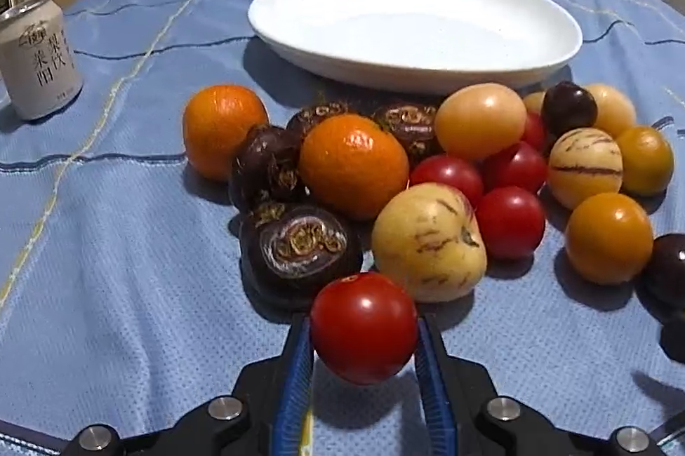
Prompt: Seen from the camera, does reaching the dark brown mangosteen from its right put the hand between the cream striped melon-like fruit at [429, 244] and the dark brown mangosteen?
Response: Yes.

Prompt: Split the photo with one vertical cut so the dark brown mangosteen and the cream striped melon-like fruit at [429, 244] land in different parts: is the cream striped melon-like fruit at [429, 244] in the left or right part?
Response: Right.

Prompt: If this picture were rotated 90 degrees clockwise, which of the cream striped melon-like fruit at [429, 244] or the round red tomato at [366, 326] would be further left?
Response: The round red tomato.

